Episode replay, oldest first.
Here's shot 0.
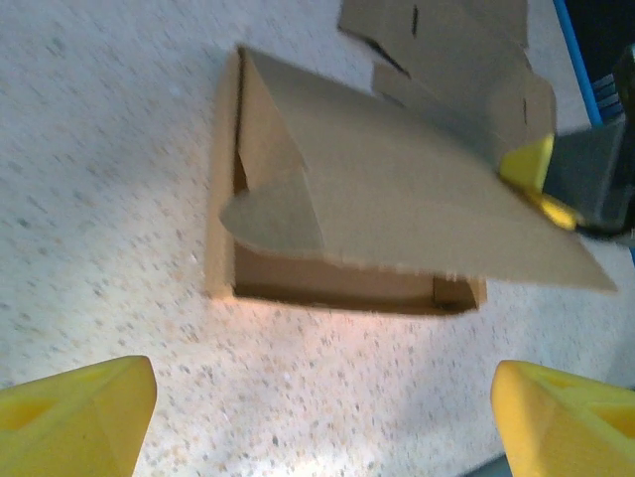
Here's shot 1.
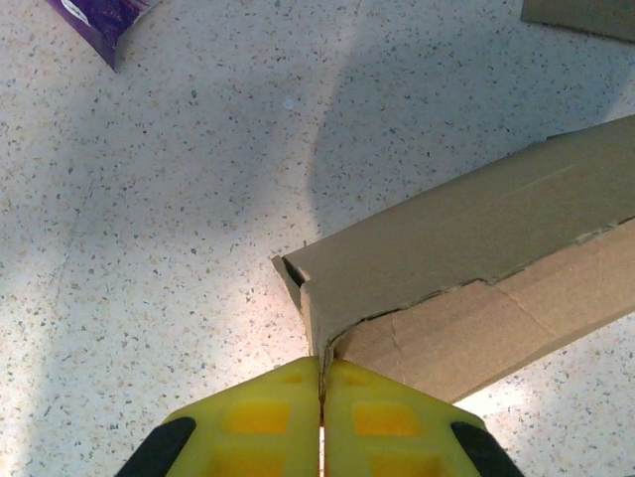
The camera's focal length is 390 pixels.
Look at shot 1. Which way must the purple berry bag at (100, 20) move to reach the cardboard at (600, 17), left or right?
Right.

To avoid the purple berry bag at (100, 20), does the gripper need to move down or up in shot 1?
Down.

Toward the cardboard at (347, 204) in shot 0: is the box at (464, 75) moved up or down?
Down.

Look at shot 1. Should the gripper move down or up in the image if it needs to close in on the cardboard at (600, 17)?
Up.

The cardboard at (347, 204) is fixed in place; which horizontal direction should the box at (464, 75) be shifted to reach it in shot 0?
Left.

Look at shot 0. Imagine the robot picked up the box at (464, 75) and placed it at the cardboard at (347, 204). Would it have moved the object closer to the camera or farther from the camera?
Closer.

